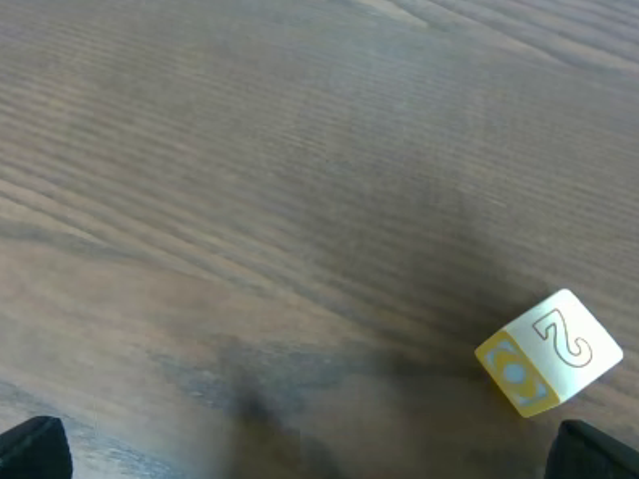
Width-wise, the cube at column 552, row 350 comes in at forty millimetres.
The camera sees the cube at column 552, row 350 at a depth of one hundred seventy-one millimetres.
